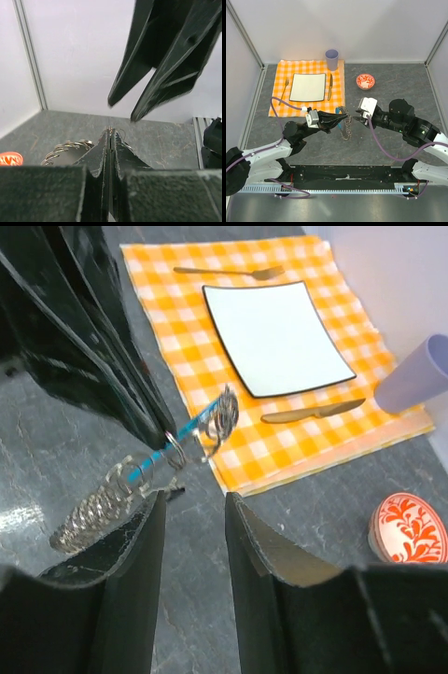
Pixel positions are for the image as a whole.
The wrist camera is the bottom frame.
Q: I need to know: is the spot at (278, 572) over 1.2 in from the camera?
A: yes
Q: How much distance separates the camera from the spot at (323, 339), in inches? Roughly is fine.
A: 26
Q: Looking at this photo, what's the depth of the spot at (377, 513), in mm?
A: 497
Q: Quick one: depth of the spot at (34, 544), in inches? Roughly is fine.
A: 15
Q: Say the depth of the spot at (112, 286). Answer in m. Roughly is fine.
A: 0.15
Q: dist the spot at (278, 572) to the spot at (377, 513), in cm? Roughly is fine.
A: 47
